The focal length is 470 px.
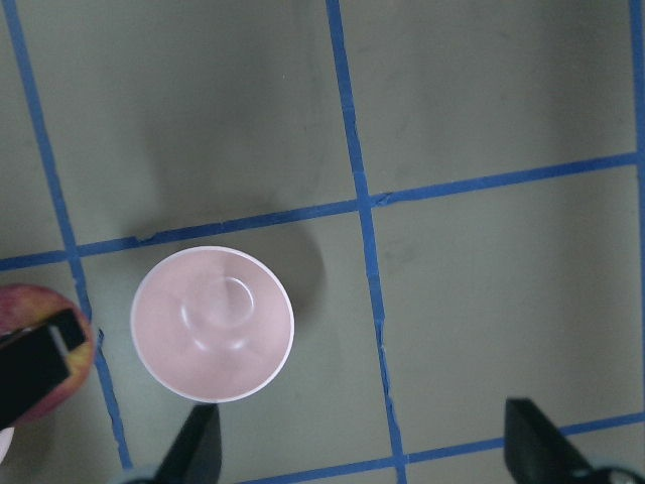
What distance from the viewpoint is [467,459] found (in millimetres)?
434

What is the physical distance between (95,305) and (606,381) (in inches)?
18.07

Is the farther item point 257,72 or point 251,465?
point 251,465

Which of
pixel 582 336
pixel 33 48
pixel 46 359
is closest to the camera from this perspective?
pixel 46 359

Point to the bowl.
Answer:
[213, 325]

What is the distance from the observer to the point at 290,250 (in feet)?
1.296

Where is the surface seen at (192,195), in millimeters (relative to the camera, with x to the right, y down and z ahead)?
(-107, -40, 383)

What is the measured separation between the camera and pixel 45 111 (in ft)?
1.204

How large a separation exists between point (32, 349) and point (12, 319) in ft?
0.167

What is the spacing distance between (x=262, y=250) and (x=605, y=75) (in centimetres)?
31.5

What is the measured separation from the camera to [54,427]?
0.413 metres

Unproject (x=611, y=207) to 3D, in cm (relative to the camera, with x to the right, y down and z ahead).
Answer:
(24.5, -3.1, 39.7)

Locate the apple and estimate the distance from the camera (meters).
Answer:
[40,304], 0.265 meters

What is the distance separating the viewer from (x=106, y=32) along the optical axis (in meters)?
0.359

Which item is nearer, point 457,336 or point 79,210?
point 79,210

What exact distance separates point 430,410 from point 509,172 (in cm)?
22.1

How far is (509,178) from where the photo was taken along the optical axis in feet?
1.277

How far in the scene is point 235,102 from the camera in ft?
1.219

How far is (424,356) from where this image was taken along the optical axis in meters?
0.414
